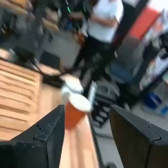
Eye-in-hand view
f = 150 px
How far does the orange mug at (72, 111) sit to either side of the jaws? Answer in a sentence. The left/right displacement of the orange mug at (72, 111) relative to the tool tip is 1.6cm left.
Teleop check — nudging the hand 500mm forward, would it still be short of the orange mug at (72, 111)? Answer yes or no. no
